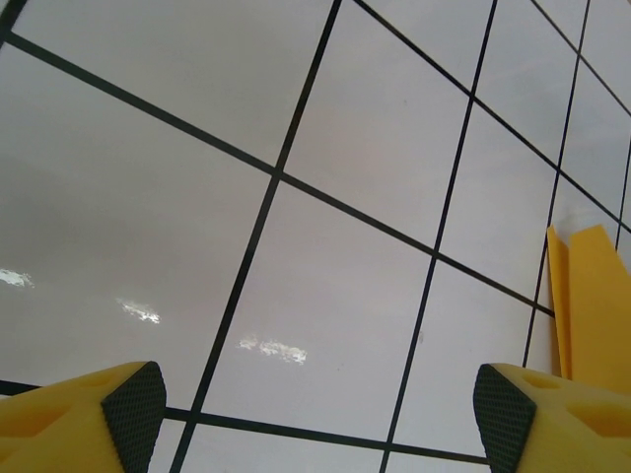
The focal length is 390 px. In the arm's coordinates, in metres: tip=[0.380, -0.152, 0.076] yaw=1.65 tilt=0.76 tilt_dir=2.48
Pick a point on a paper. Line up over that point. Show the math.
Paper: pixel (596, 305)
Going straight down, the gripper lands at: (225, 337)
Gap right in the picture ~ 0.245 m
Gap up in the picture ~ 0.001 m
Picture right, in the arm's axes = (cos(yaw), sin(yaw)) = (cos(1.65), sin(1.65)) = (-0.079, 0.997)
Picture up, in the arm's axes = (-sin(yaw), cos(yaw)) = (-0.997, -0.079)
Move = gap right * picture right + gap up * picture up = 0.245 * (-0.079, 0.997) + 0.001 * (-0.997, -0.079) = (-0.020, 0.244) m
Goal = tip + move = (0.380, -0.152) + (-0.020, 0.244) = (0.360, 0.092) m
Length of the move = sqrt((-0.020)**2 + 0.244**2) = 0.245 m
Lined up before moving (within 0.02 m)? 0.245 >= 0.02, so no
